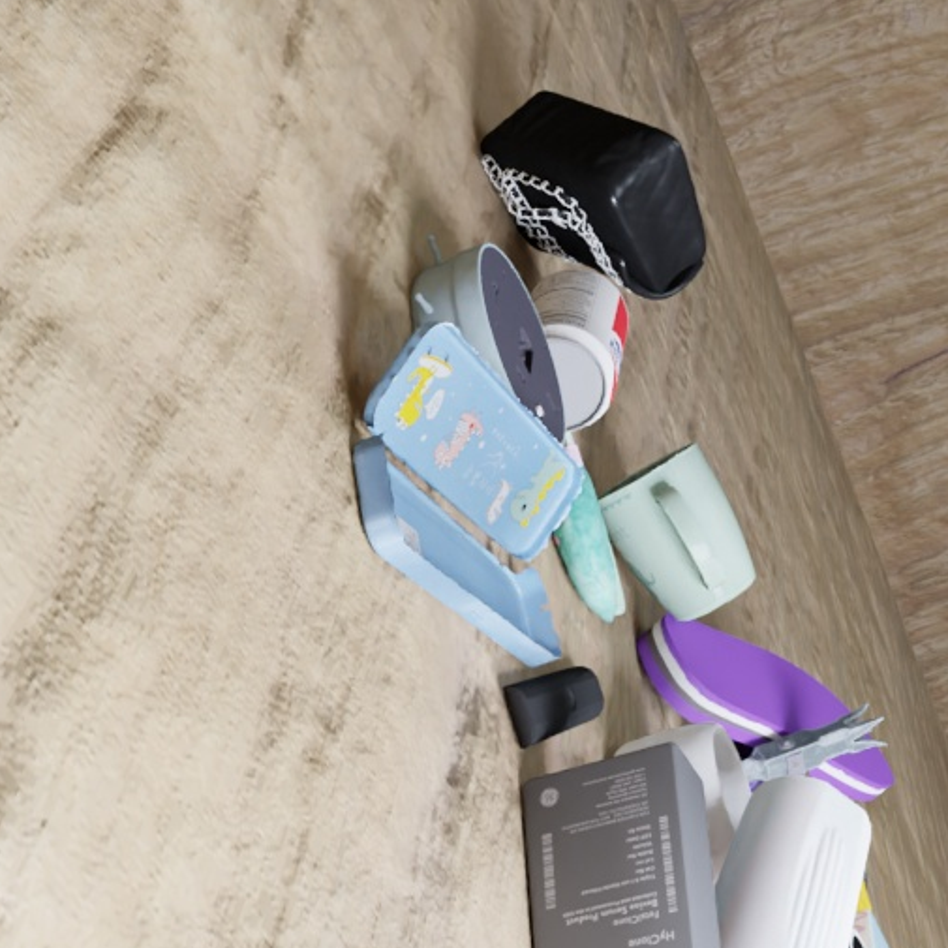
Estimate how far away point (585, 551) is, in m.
1.060
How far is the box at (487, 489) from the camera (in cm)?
86.7
